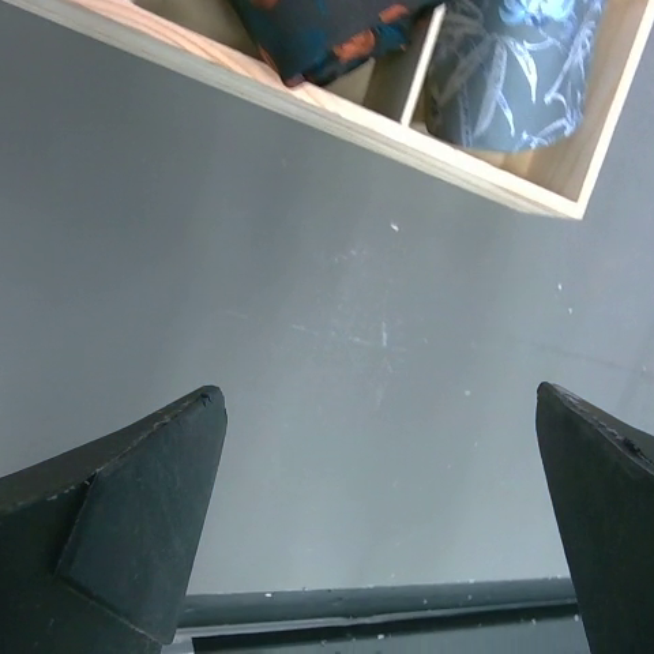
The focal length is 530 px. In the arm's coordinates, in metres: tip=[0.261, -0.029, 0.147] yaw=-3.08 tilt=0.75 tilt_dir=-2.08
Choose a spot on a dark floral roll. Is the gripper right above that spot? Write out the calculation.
Dark floral roll: pixel (315, 41)
Spot straight below the gripper: (261, 306)
Gap right in the picture ≈ -0.001 m
Gap up in the picture ≈ 0.099 m
Picture right, in the arm's axes = (cos(yaw), sin(yaw)) = (cos(-3.08), sin(-3.08)) = (-0.998, -0.062)
Picture up, in the arm's axes = (-sin(yaw), cos(yaw)) = (0.062, -0.998)
Move = gap right · picture right + gap up · picture up = -0.001 · (-0.998, -0.062) + 0.099 · (0.062, -0.998) = (0.007, -0.099) m
Goal = tip + move = (0.261, -0.029) + (0.007, -0.099) = (0.268, -0.128) m
Length of the move = √(0.007² + (-0.099)²) = 0.099 m
Lined up (within 0.02 m)? 0.099 ≥ 0.02, so no
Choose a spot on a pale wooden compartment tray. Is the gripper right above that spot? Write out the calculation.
Pale wooden compartment tray: pixel (194, 37)
Spot straight below the gripper: (261, 306)
Gap right in the picture ≈ -0.030 m
Gap up in the picture ≈ 0.107 m
Picture right, in the arm's axes = (cos(yaw), sin(yaw)) = (cos(-3.08), sin(-3.08)) = (-0.998, -0.062)
Picture up, in the arm's axes = (-sin(yaw), cos(yaw)) = (0.062, -0.998)
Move = gap right · picture right + gap up · picture up = -0.030 · (-0.998, -0.062) + 0.107 · (0.062, -0.998) = (0.037, -0.105) m
Goal = tip + move = (0.261, -0.029) + (0.037, -0.105) = (0.298, -0.134) m
Length of the move = √(0.037² + (-0.105)²) = 0.111 m
Lined up (within 0.02 m)? 0.111 ≥ 0.02, so no
